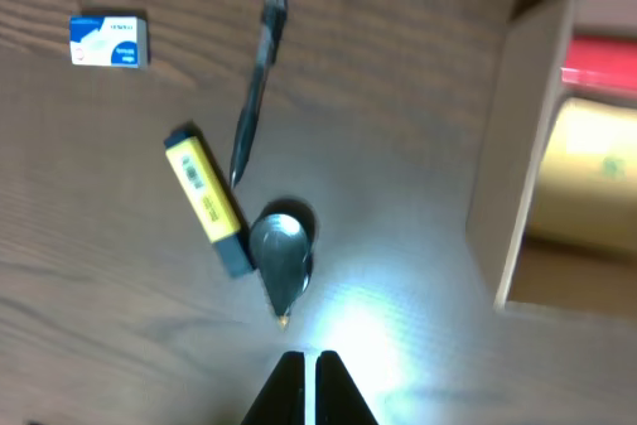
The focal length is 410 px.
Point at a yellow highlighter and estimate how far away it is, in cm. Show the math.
Position in the image: (187, 158)
Endpoints: (175, 131), (244, 273)
Span in pixels = √((244 - 175)² + (273 - 131)²) = 158 px
True span ≈ 11.6 cm
Distance = focal length × true span / span in pixels = 410 × 11.6 / 158 = 30.1 cm
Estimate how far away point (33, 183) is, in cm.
34.3
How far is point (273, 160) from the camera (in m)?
0.29
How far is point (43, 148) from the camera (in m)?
0.33
